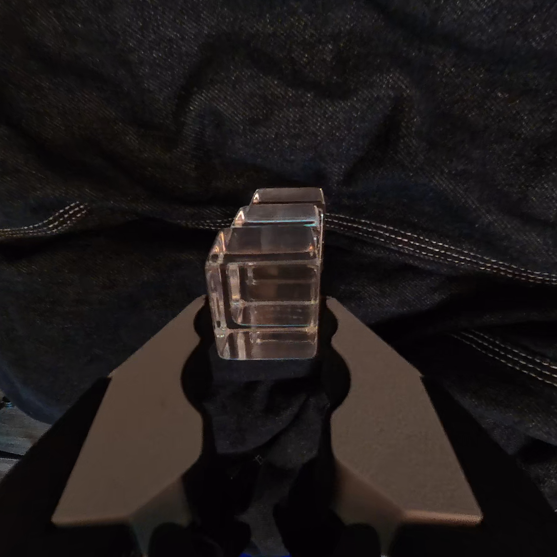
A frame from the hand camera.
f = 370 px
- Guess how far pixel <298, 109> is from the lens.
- 18.2 centimetres.
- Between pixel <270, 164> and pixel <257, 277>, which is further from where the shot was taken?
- Pixel <270, 164>.
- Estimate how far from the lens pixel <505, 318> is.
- 18.0 centimetres.
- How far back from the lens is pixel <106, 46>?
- 18.7 centimetres.
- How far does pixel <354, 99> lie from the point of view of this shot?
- 17.7 centimetres.
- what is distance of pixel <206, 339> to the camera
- 12.5 centimetres.
